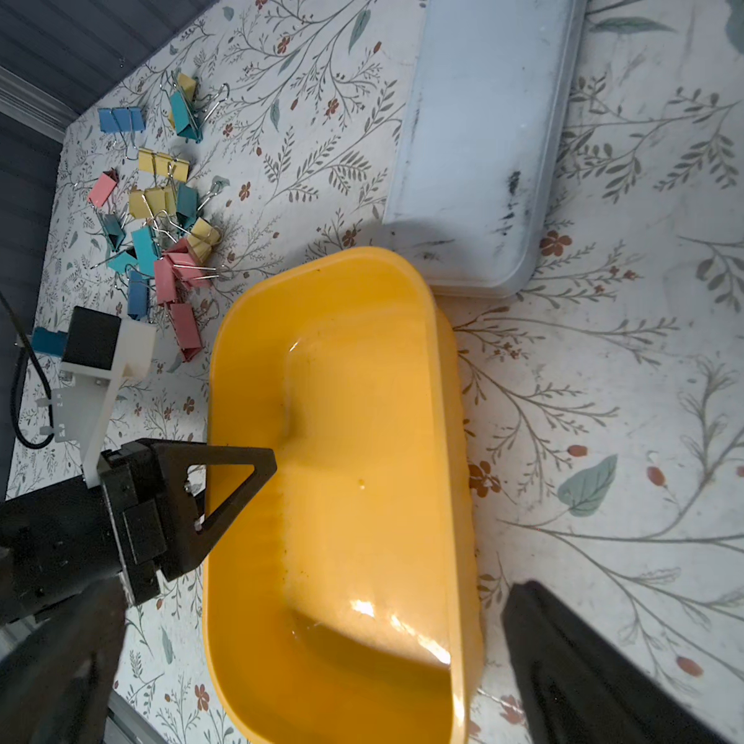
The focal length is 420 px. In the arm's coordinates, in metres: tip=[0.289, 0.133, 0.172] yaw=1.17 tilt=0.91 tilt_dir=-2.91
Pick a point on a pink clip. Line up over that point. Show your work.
Pink clip: pixel (182, 314)
Going straight down, the gripper lands at: (508, 527)
Gap right in the picture ≈ -0.291 m
Gap up in the picture ≈ 0.168 m
Picture right, in the arm's axes = (cos(yaw), sin(yaw)) = (cos(1.17), sin(1.17)) = (0.390, 0.921)
Picture up, in the arm's axes = (-sin(yaw), cos(yaw)) = (-0.921, 0.390)
Move = gap right × picture right + gap up × picture up = -0.291 × (0.390, 0.921) + 0.168 × (-0.921, 0.390) = (-0.268, -0.202) m
Goal = tip + move = (0.289, 0.133) + (-0.268, -0.202) = (0.021, -0.069) m
Length of the move = √((-0.268)² + (-0.202)²) = 0.336 m
Lined up before the move (within 0.02 m)? 0.336 ≥ 0.02, so no
